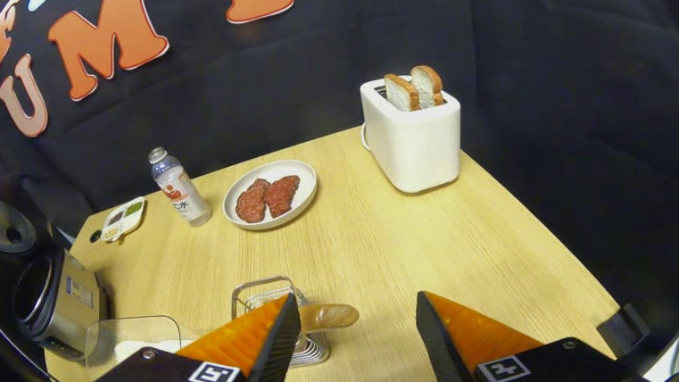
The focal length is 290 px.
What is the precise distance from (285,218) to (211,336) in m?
0.38

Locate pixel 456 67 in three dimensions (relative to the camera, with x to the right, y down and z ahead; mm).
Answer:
(327, -390, 687)

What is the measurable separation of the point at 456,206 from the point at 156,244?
614mm

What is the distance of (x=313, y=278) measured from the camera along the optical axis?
390mm

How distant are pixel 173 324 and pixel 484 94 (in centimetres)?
92.4

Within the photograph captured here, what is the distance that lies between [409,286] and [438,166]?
0.683 ft

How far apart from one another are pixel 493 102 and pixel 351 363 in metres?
0.75

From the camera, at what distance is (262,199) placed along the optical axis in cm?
56.0

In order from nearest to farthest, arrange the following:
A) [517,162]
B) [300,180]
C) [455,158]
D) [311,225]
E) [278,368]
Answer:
[278,368] < [455,158] < [311,225] < [300,180] < [517,162]

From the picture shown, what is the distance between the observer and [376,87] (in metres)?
0.48

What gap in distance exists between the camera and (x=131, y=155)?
68.2 cm

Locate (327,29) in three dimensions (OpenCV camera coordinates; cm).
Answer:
(-3.4, -43.2, 58.3)

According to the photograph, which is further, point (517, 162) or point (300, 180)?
point (517, 162)

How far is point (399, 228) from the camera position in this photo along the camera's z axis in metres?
0.42

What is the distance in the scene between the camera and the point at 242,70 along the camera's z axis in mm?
612

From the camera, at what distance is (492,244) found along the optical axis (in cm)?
34.6

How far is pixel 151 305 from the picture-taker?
1.312 ft

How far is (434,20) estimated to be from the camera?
0.59m

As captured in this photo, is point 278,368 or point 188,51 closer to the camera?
point 278,368

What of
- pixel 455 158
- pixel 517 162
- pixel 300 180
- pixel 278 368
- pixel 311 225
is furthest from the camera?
pixel 517 162

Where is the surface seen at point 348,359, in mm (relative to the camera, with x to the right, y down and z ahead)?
(8, 221, 278)

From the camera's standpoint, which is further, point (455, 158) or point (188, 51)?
point (188, 51)

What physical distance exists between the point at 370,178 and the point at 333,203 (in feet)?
0.30
